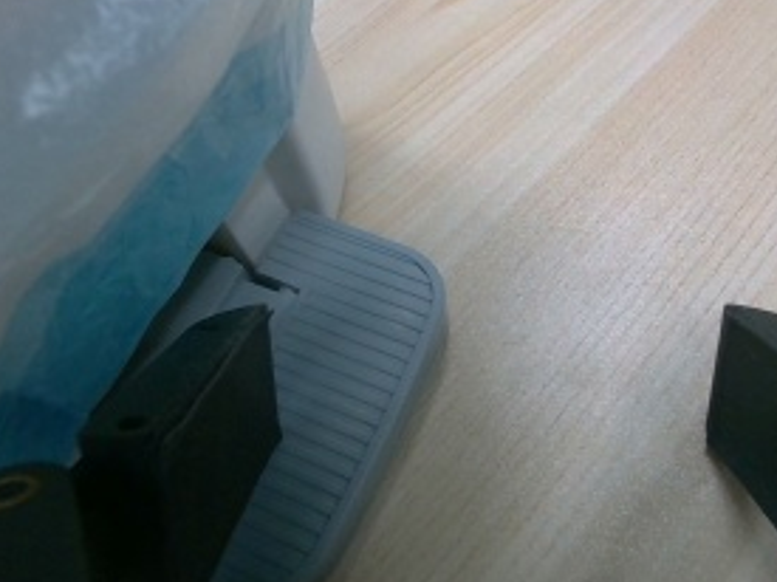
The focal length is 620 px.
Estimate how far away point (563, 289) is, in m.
0.13
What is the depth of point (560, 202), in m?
0.14
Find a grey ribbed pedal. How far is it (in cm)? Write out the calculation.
Position in the image: (360, 315)
Edge pixels: (215, 579), (372, 234)
Size in the image = √((372 - 215)² + (579 - 234)²) = 379 px
Real size ≈ 6.6 cm
Distance = focal length · real size / size in the image = 620 · 6.6 / 379 = 10.8 cm
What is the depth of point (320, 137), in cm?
12.8
